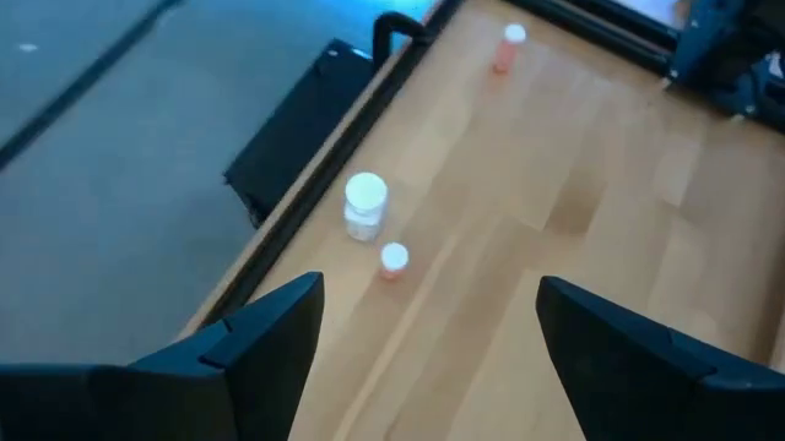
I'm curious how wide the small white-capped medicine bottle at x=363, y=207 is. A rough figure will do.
That'd be about 0.04m.
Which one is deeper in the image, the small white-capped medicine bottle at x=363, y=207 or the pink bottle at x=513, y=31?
The pink bottle is deeper.
